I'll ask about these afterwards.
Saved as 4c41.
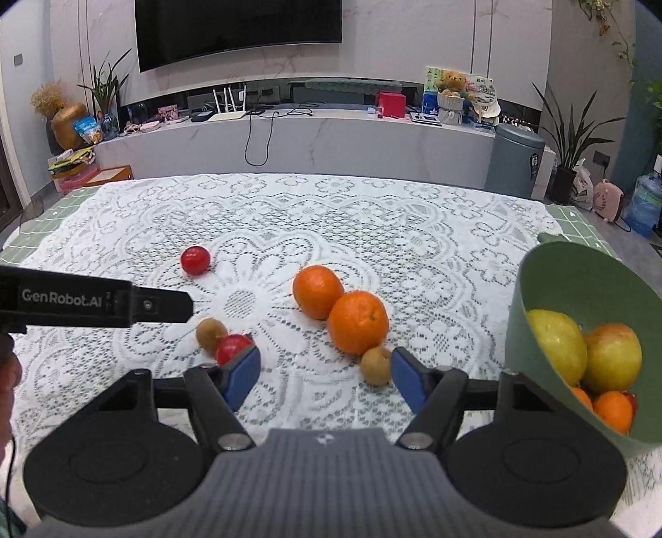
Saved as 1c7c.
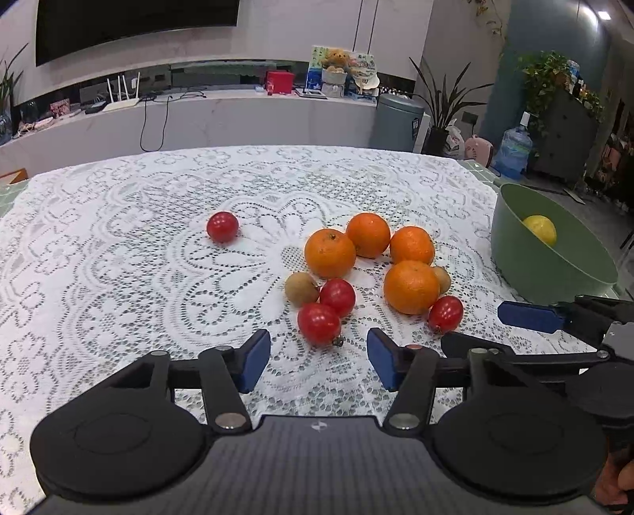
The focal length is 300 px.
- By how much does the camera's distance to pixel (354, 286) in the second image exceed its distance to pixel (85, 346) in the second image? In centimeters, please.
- 9 cm
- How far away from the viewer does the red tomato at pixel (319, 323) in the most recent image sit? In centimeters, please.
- 20 cm
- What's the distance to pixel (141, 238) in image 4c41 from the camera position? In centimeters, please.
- 37 cm
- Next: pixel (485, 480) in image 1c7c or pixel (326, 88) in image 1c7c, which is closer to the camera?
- pixel (485, 480) in image 1c7c
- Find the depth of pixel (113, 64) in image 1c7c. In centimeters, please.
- 107 cm
